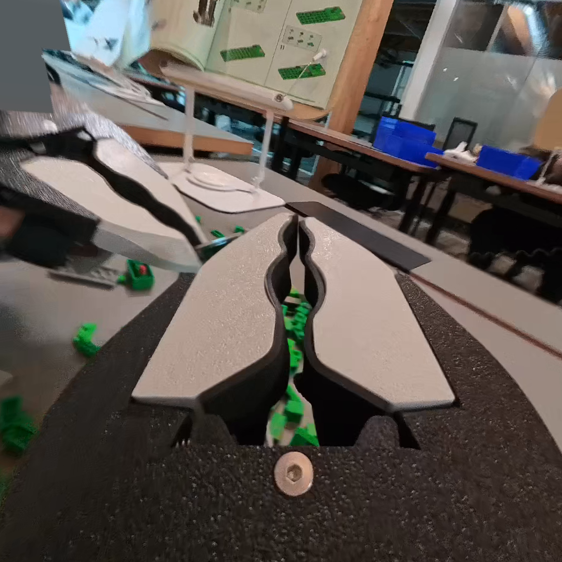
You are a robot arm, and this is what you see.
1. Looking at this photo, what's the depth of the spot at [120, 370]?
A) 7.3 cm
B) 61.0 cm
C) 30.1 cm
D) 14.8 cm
A
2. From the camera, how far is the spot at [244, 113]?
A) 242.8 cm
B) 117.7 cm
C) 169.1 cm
A
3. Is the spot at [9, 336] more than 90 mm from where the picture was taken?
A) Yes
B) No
A
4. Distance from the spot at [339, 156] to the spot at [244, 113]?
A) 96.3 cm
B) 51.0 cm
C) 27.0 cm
A
